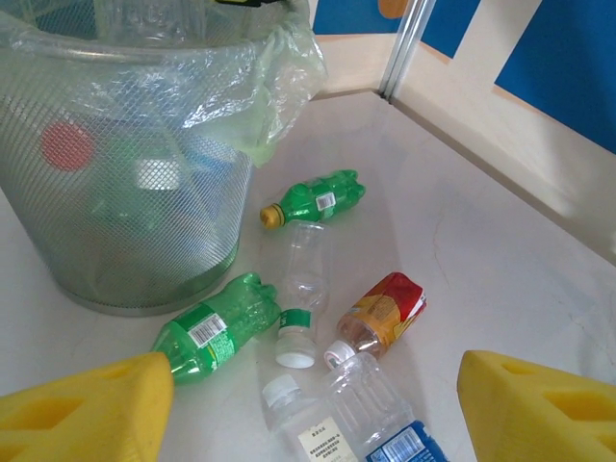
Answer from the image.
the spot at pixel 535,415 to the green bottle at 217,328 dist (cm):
30.2
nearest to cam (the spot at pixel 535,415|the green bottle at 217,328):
spot at pixel 535,415
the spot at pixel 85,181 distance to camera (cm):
25.0
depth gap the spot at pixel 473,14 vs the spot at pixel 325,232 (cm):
24.8
